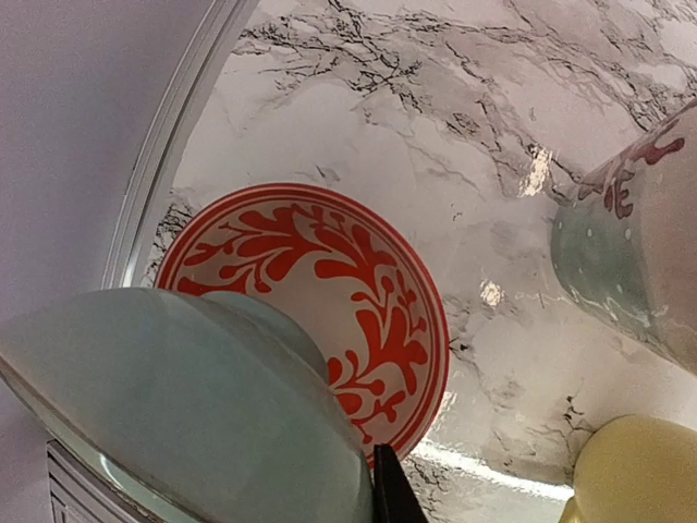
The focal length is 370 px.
Identify whichever of the point at 389,376 and the point at 89,163 lies farther from the camera. Answer in JSON.
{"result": "point at 89,163"}
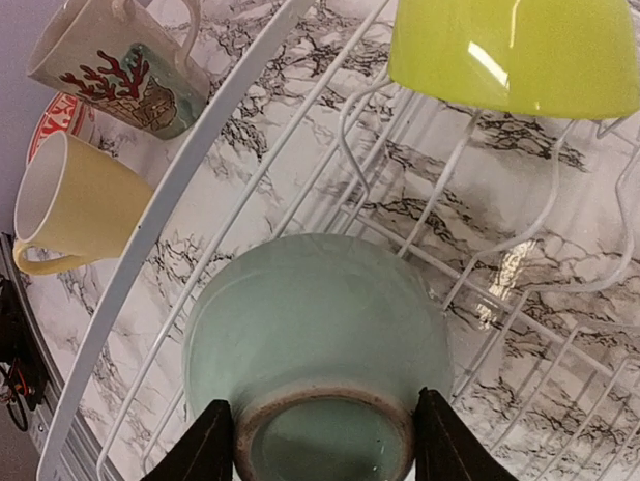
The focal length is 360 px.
Identify whichever of the point at 345,222 and the point at 68,264 lies farther from the camera. Answer in JSON.
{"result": "point at 68,264"}
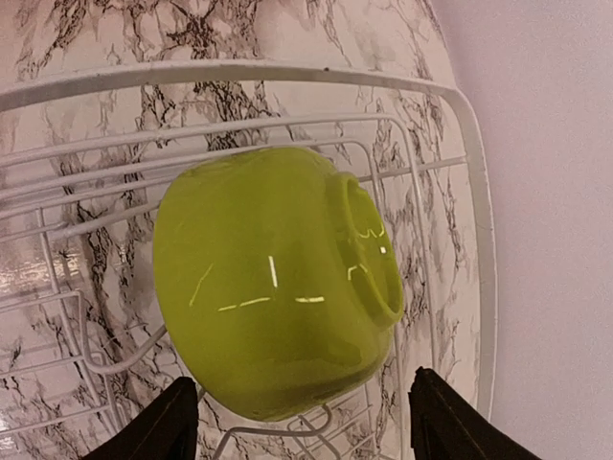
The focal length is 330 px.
Identify whichever of the point at 147,210 and the point at 443,270 lies farther from the camera. Answer in JSON.
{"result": "point at 443,270"}
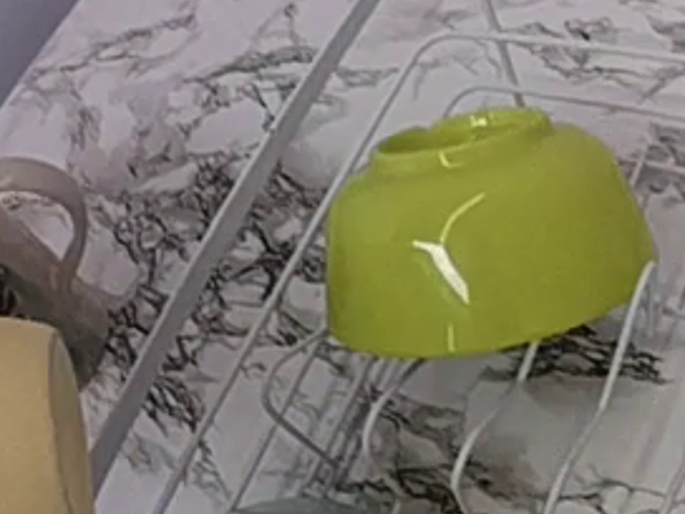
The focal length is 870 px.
Identify whichever of the point at 265,374 and the point at 3,152 lies farther from the camera. Answer in JSON.
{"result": "point at 3,152"}
